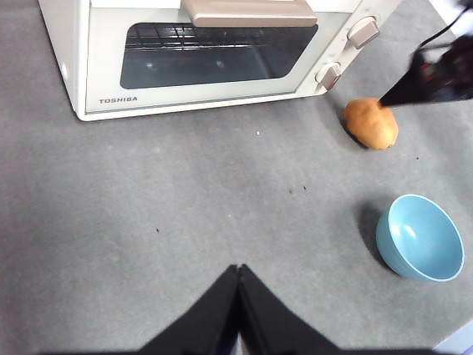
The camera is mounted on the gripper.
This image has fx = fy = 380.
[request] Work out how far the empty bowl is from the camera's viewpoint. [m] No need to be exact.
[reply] 0.54m
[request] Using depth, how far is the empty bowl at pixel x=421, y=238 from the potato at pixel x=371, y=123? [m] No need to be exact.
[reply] 0.18m
